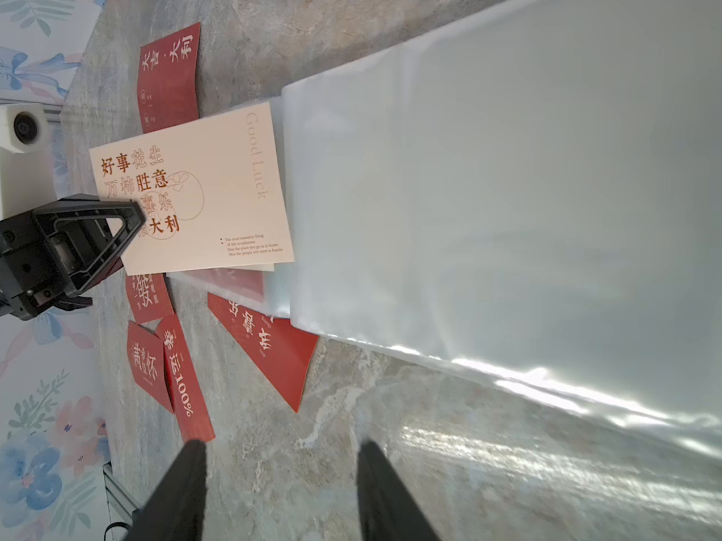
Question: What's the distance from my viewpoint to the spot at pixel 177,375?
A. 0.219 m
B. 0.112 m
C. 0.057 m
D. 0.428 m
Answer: D

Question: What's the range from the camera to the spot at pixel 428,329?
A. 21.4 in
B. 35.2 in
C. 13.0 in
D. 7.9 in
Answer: D

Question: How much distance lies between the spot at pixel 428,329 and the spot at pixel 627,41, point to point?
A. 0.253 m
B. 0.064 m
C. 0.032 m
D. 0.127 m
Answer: D

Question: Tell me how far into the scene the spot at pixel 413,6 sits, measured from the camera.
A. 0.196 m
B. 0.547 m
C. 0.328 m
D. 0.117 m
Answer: A

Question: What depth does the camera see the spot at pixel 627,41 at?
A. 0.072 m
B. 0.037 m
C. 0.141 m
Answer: C

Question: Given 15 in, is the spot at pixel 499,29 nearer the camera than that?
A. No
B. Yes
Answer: B

